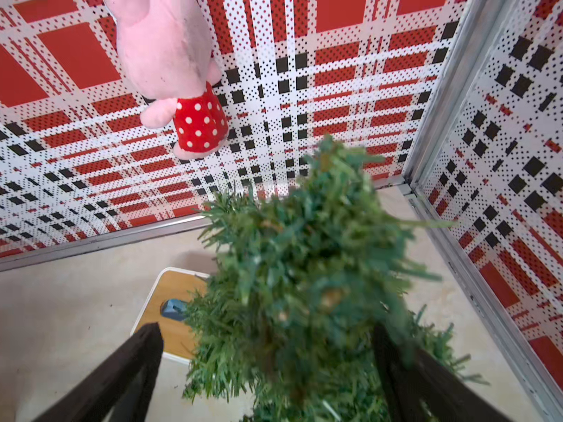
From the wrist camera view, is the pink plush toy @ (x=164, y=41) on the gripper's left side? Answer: Yes
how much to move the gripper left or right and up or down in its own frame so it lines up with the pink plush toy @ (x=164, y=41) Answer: 4.2 inches to the left, 4.8 inches up
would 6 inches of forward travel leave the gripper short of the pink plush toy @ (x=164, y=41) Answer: Yes
